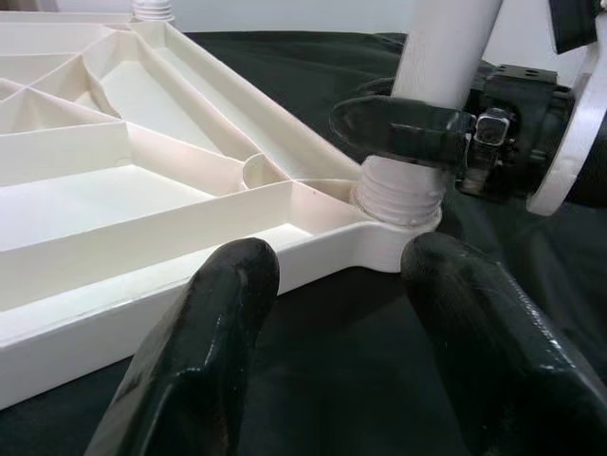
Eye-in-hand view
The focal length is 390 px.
how far away is point (502, 127) from the camera in this shot
Answer in cm. Format: JSON Answer: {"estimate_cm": 12.6}
Report the depth value at point (199, 168). Answer in cm. Format: JSON Answer: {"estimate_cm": 17.5}
Would you say point (122, 164) is behind point (66, 273), depth-wise, from the camera's view? Format: JSON Answer: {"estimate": true}
Give me the range from the camera to point (490, 283). Answer in cm. Format: JSON Answer: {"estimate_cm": 6.8}
In this picture, how far from the camera is point (404, 75)? Answer in cm. Format: JSON Answer: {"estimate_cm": 12.5}
